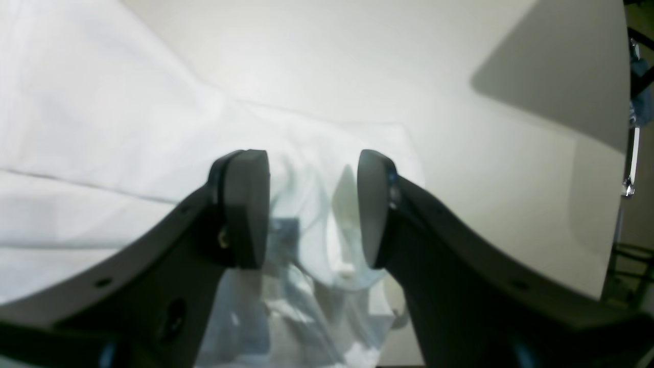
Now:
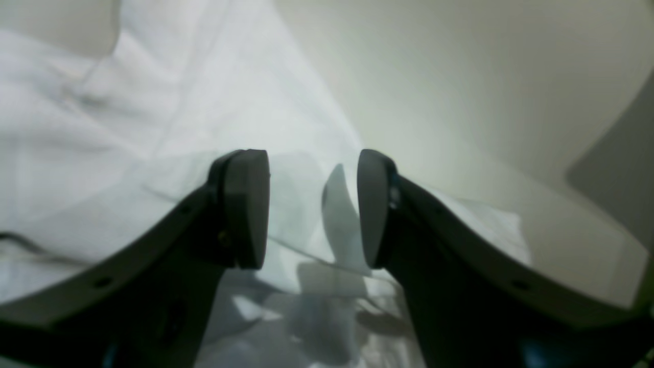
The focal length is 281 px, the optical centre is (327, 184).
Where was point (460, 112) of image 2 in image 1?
[331, 31]
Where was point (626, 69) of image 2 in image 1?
out of view
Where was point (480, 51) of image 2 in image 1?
out of view
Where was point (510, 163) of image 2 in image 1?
[409, 80]
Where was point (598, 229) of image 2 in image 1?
[539, 140]
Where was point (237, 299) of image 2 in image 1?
hidden
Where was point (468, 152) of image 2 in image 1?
[352, 74]
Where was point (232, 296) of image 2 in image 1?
hidden
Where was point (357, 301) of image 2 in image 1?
hidden
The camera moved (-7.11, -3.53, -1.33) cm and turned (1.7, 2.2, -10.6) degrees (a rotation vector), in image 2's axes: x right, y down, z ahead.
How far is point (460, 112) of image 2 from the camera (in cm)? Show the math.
In image 1: (331, 31)
Lens distortion: small
Without the rotation = (331, 31) rotated by (-1.7, -2.2, 10.6) degrees = (347, 44)
Shift in x = 347 - 460 = -113 px
Pixels from centre = 347 - 327 = 20 px
Depth = (focal length · move right - pixels from centre · move ahead) / shift = (281 · (-7.11) - 20 · (-1.33)) / (-113) = (-1997.91 - (-26.6)) / (-113) = -1971.31 / (-113) = 17.4 cm
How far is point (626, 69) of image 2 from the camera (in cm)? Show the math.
In image 1: out of view, so can't triangulate
Estimated depth ≈ 21.5 cm
